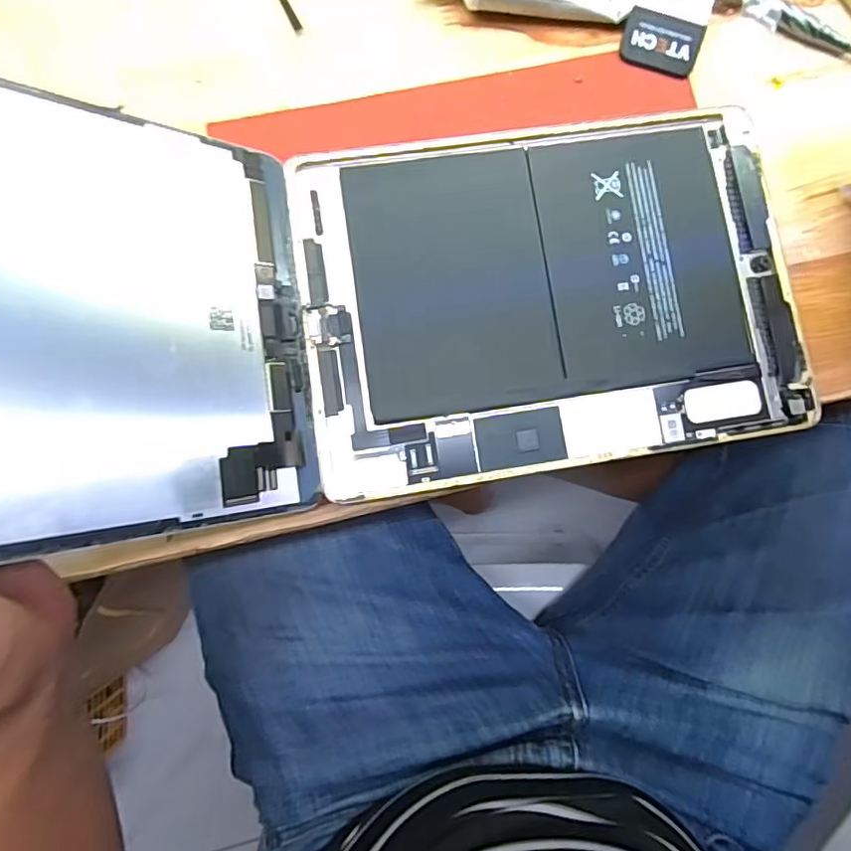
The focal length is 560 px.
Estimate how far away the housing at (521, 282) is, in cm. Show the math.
Opposite edges: (305, 349), (786, 278)
Physical span ≈ 23.5 cm
Apparent span = √((786 - 305)² + (349 - 278)²) = 486 px
Distance = focal length · physical span / apparent span = 560 · 23.5 / 486 = 27.1 cm
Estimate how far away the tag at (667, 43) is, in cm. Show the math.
Opposite edges: (622, 31), (698, 55)
Physical span ≈ 4.1 cm
Apparent span = √((698 - 622)² + (55 - 31)²) = 80 px
Distance = focal length · physical span / apparent span = 560 · 4.1 / 80 = 28.7 cm
